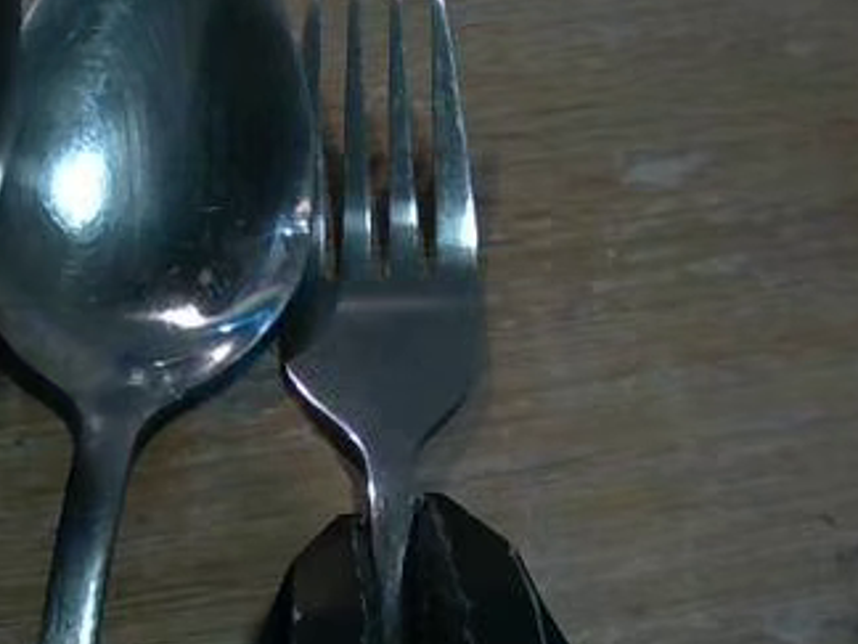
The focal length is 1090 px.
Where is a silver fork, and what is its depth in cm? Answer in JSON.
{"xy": [387, 335], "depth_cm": 11.2}
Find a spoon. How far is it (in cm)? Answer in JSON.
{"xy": [146, 242], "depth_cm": 11.3}
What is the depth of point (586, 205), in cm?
13.1
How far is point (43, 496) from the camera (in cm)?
11.7
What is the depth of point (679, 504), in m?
0.115
